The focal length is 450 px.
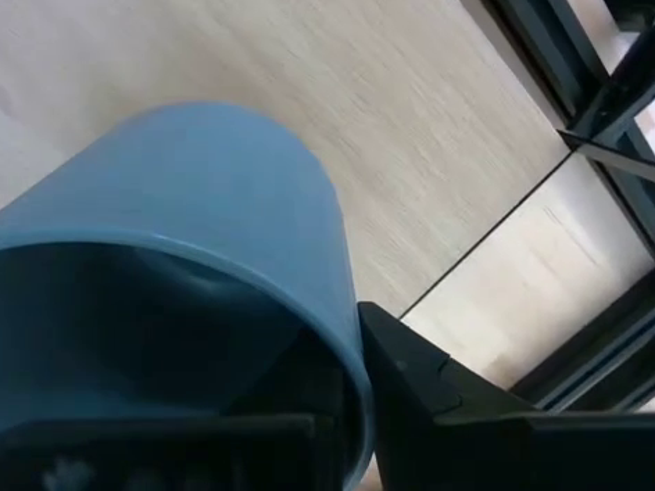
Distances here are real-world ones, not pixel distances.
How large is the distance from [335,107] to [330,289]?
0.308 feet

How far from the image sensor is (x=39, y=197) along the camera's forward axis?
7.7 centimetres

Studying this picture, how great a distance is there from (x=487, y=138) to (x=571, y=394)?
0.20 metres

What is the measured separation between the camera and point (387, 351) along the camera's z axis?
0.262ft

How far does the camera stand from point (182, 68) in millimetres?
144

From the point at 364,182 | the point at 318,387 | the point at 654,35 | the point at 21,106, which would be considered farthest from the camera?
the point at 654,35

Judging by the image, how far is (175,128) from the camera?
116 mm

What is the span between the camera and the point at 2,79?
0.13 meters

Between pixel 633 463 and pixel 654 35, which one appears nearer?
pixel 633 463

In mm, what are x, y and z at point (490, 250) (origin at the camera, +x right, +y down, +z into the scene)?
(92, 3, 258)

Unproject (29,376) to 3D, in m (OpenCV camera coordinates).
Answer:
(-0.072, 0.032, 0.107)

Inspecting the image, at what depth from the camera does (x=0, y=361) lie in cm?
10.1

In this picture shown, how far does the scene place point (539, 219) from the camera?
0.26m

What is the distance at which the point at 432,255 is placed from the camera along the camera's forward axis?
0.643ft

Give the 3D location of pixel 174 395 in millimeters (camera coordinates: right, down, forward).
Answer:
(-45, 44, 130)

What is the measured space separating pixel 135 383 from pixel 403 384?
89 millimetres

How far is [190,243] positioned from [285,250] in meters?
0.02

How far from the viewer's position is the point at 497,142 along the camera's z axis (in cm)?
18.0

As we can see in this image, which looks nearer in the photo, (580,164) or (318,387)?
(318,387)

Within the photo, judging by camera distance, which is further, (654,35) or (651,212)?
(651,212)

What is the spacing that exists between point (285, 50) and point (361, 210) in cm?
6.5

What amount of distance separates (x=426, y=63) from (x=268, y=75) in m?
0.06

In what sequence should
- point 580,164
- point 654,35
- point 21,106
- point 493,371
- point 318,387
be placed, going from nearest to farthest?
point 318,387, point 21,106, point 654,35, point 580,164, point 493,371
